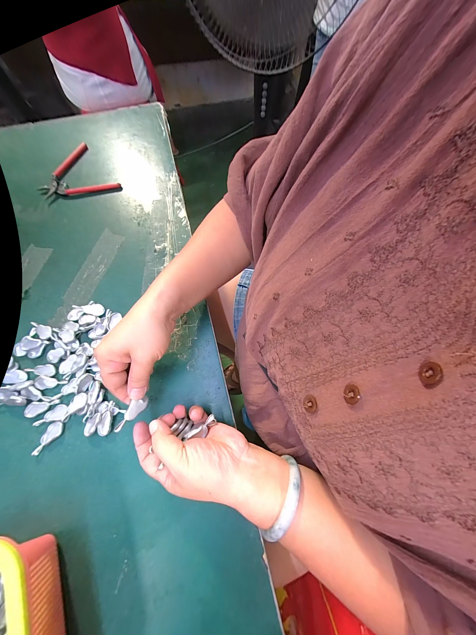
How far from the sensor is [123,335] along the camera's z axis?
20.8 cm

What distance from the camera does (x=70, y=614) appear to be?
0.214m

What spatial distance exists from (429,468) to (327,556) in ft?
0.450

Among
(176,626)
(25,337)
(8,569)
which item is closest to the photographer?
(8,569)

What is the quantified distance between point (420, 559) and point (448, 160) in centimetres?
24.2

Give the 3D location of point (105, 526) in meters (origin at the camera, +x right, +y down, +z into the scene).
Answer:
(-0.149, 0.235, 0.238)

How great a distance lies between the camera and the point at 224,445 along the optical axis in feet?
0.680

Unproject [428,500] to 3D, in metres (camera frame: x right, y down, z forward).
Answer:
(0.102, 0.098, 0.113)

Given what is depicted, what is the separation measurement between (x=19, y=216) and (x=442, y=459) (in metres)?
0.630

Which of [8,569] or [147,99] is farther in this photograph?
[147,99]

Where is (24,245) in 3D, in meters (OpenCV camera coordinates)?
(-0.366, -0.124, 0.363)

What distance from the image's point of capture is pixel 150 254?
358 mm

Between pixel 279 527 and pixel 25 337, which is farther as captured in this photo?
pixel 25 337

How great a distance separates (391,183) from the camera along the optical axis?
0.127 m

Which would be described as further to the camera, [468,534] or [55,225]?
[55,225]

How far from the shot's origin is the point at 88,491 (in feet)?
0.817

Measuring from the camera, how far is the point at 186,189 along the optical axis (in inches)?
56.57

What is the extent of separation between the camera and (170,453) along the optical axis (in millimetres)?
191

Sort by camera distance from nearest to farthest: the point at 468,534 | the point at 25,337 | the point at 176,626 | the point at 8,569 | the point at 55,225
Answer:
the point at 468,534 → the point at 8,569 → the point at 176,626 → the point at 25,337 → the point at 55,225

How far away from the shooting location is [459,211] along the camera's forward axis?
0.105 meters

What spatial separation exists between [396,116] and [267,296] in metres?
0.135

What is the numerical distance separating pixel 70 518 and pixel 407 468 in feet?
1.124

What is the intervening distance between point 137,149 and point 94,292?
1.072 feet
